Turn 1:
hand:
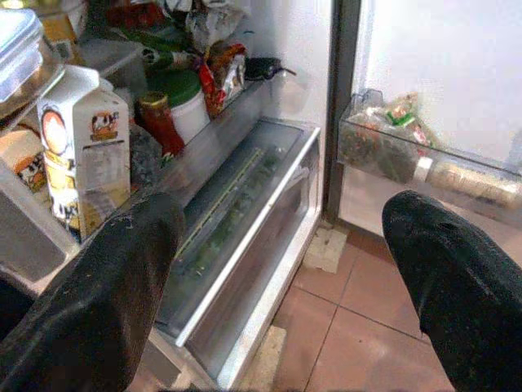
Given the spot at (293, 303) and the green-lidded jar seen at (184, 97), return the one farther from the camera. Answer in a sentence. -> Between the spot at (293, 303) and the green-lidded jar seen at (184, 97), the more distant from the lens is the spot at (293, 303).
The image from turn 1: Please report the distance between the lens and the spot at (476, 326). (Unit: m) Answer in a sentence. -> Relative to the camera, the spot at (476, 326) sits at a depth of 0.061 metres.
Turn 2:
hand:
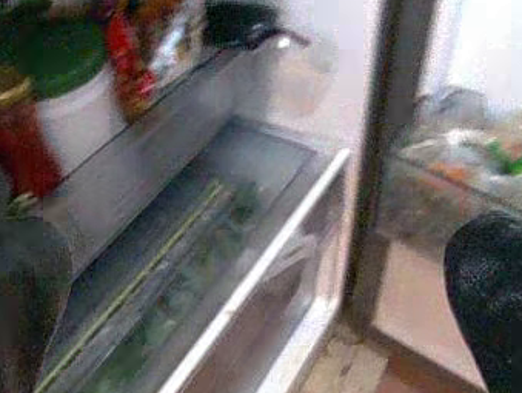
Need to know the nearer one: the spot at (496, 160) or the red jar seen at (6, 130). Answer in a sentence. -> When the spot at (496, 160) and the red jar seen at (6, 130) are compared by distance to the camera, the closer is the red jar seen at (6, 130).
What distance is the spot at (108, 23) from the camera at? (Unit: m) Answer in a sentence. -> From the viewpoint of this photo, the spot at (108, 23) is 0.487 metres away.
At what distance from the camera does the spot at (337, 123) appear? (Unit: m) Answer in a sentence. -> The distance from the camera to the spot at (337, 123) comes out to 0.649 metres.
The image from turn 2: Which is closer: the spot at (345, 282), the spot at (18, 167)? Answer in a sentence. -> Between the spot at (345, 282) and the spot at (18, 167), the lens is nearest to the spot at (18, 167).
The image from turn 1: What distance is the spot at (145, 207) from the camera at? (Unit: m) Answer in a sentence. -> The spot at (145, 207) lies at roughly 0.083 metres from the camera.
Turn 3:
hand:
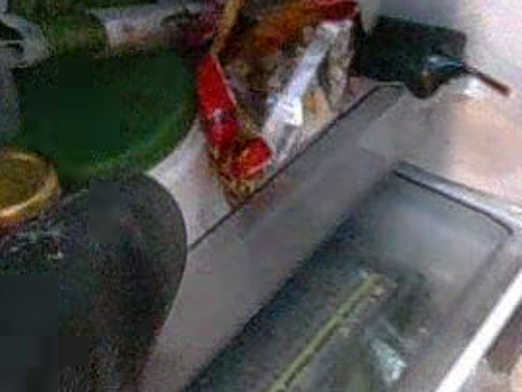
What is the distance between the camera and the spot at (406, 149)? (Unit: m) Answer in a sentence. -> Looking through the camera, the spot at (406, 149) is about 0.570 metres away.
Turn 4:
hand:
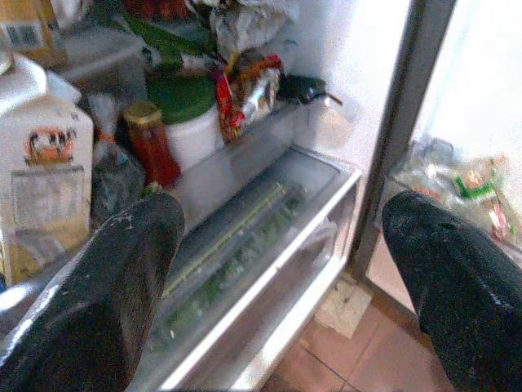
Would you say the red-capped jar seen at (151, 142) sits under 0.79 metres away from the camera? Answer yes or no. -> Yes
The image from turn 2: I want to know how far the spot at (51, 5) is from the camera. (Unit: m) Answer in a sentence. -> Measured from the camera, the spot at (51, 5) is 0.450 metres away.
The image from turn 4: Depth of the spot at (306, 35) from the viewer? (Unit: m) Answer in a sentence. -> The spot at (306, 35) appears at a camera distance of 0.466 metres.
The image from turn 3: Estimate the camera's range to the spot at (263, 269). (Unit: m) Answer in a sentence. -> Measured from the camera, the spot at (263, 269) is 0.491 metres away.
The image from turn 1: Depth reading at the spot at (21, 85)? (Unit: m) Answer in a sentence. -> Measured from the camera, the spot at (21, 85) is 0.316 metres away.
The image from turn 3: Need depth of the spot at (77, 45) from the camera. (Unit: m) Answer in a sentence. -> The spot at (77, 45) appears at a camera distance of 0.357 metres.
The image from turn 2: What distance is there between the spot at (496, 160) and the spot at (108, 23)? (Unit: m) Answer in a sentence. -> A straight line from the spot at (496, 160) to the spot at (108, 23) would be 0.315 metres long.
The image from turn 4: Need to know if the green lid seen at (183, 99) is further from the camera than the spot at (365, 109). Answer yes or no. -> No
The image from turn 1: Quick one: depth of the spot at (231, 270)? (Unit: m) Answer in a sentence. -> The camera is separated from the spot at (231, 270) by 0.500 metres.
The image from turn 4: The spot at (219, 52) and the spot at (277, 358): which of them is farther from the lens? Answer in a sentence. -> Given the spot at (219, 52) and the spot at (277, 358), the farther one from the lens is the spot at (277, 358).
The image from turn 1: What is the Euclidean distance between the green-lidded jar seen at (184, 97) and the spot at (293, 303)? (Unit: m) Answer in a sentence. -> Taking depth into account, the green-lidded jar seen at (184, 97) and the spot at (293, 303) are 0.573 metres apart.
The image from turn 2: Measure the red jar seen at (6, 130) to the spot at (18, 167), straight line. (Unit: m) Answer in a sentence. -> The red jar seen at (6, 130) and the spot at (18, 167) are 0.030 metres apart.
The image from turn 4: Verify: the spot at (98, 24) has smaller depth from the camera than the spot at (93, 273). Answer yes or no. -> No
